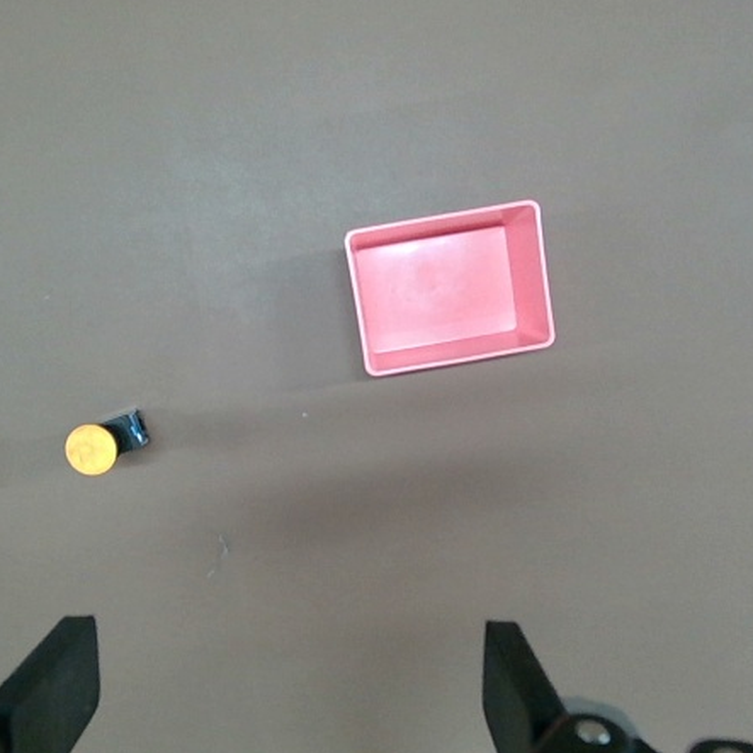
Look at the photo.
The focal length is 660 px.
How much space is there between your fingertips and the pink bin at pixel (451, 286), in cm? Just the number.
43.0
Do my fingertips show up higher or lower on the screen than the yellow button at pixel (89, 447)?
lower
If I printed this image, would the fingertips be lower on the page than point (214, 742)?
no
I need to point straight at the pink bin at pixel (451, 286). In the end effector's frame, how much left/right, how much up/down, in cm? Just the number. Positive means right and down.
(10.7, -10.8)
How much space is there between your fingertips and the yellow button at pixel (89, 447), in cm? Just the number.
37.1
